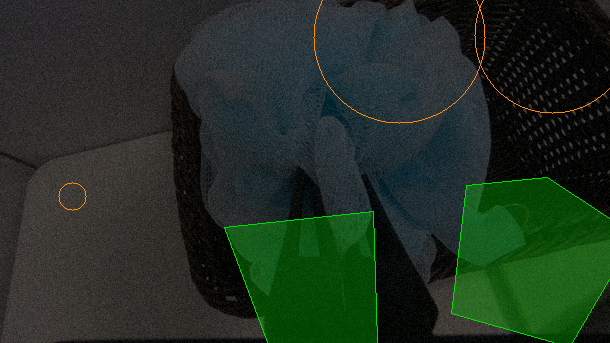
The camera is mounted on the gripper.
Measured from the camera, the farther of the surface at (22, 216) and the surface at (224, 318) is the surface at (22, 216).
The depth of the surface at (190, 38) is 9.2in.
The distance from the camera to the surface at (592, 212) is 6.6in.
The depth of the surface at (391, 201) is 5.0in.
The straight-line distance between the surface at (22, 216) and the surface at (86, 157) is 3.3in.
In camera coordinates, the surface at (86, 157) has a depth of 13.2in.
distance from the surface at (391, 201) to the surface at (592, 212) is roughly 5.1in
